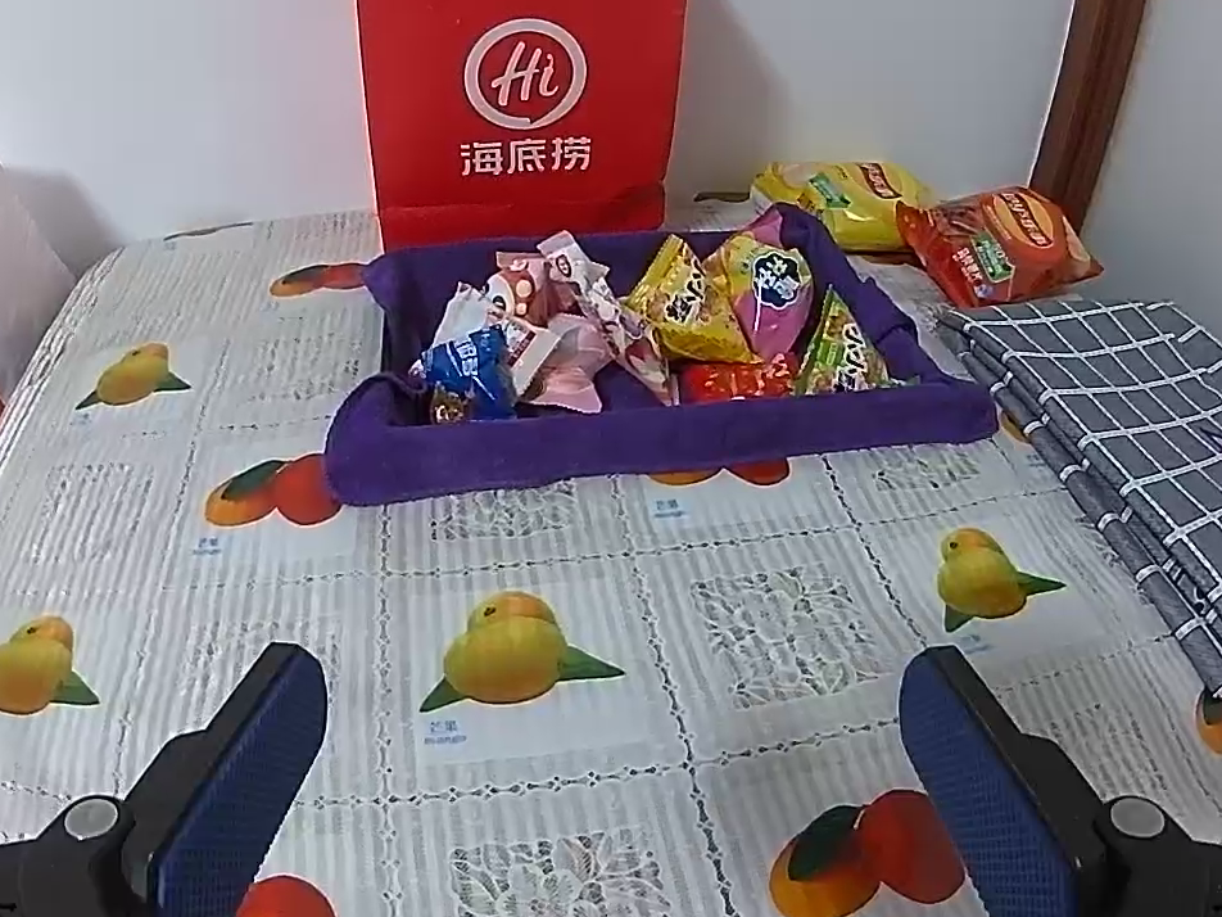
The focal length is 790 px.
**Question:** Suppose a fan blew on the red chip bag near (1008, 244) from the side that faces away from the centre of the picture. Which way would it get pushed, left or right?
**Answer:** left

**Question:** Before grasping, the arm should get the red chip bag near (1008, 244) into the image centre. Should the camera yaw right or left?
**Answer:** right

